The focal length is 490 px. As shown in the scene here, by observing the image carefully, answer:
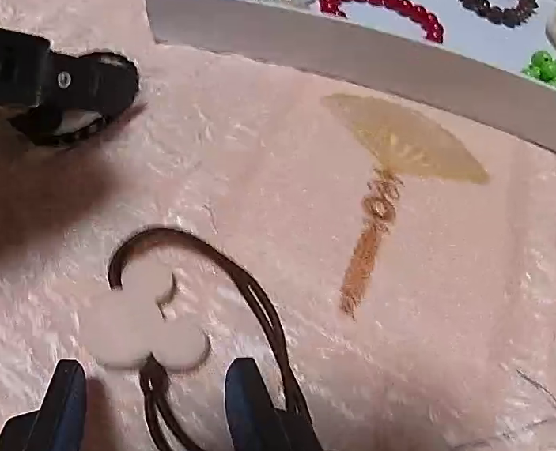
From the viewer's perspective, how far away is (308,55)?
0.690ft

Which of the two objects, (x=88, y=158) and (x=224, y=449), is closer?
(x=224, y=449)

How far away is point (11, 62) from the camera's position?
9.8 centimetres

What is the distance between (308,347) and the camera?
0.443 ft

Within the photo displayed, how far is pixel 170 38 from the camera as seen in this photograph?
0.226m

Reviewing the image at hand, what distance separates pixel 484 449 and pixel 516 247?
74mm

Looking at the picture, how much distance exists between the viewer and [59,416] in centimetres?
8.5

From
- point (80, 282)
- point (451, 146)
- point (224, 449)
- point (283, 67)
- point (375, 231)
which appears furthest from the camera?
point (283, 67)

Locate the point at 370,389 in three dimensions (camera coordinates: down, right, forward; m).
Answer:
(0.044, 0.027, 0.128)

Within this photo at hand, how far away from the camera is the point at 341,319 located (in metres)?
0.142

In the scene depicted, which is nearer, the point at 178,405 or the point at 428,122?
the point at 178,405

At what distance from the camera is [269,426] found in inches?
3.57

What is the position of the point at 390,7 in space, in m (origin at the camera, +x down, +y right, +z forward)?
(-0.123, 0.071, 0.257)

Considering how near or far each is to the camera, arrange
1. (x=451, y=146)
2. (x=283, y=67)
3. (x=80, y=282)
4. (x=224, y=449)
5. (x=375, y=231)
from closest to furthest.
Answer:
1. (x=224, y=449)
2. (x=80, y=282)
3. (x=375, y=231)
4. (x=451, y=146)
5. (x=283, y=67)

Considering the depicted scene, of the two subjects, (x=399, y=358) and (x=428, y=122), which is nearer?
(x=399, y=358)

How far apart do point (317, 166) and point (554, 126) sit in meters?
0.113

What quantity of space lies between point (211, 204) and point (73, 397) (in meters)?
0.086

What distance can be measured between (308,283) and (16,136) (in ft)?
0.443

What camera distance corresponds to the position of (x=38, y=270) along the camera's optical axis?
0.466 ft

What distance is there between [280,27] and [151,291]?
5.14 inches

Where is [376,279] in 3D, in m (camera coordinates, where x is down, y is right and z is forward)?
(0.017, 0.031, 0.151)

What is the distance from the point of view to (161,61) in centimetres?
21.8

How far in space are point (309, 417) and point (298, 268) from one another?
0.047 meters
